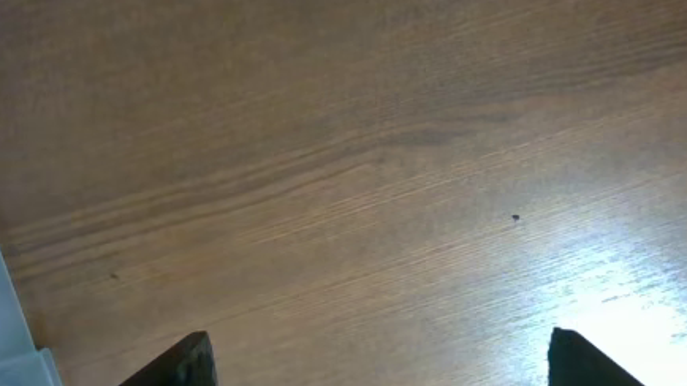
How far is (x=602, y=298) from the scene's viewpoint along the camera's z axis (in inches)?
14.48

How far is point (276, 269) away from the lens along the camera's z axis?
362 millimetres

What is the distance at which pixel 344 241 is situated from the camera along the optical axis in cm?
36.0

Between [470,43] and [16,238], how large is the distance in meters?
0.335

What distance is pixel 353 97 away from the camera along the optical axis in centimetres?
34.7

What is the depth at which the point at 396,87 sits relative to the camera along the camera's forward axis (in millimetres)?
347

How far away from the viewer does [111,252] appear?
0.359 metres

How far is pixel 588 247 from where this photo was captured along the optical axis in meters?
0.363

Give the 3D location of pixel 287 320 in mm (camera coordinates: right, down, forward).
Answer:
(-39, 89, 367)

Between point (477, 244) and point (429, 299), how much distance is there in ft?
0.170

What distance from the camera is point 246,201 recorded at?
0.356 metres

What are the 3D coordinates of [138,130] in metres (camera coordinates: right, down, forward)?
(-0.136, -0.042, 0.349)

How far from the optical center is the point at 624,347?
0.373 meters

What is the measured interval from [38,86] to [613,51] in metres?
0.391

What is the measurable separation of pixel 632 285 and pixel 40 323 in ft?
1.377

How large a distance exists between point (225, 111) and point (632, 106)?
284 mm

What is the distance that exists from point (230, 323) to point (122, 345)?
7.6 centimetres

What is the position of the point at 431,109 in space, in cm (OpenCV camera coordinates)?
(6.1, -5.7, 34.9)
